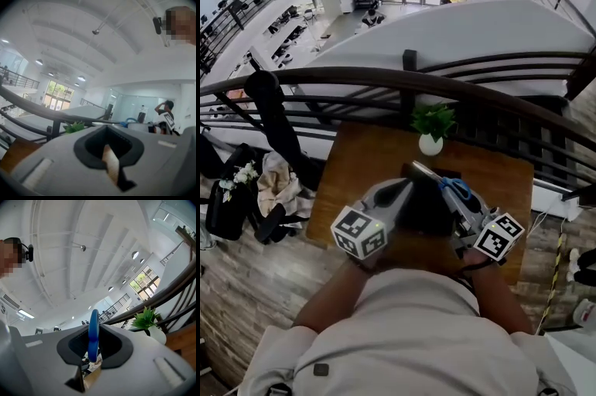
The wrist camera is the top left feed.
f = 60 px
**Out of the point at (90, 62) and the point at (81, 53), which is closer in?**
the point at (81, 53)

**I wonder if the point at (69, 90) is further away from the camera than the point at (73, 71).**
yes

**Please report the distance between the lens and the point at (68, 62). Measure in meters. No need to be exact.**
4.3 m

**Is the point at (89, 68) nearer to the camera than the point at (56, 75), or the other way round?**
the point at (89, 68)

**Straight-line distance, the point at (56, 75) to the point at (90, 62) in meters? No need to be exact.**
4.6 m

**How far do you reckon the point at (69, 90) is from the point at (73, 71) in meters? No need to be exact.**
2.8 m

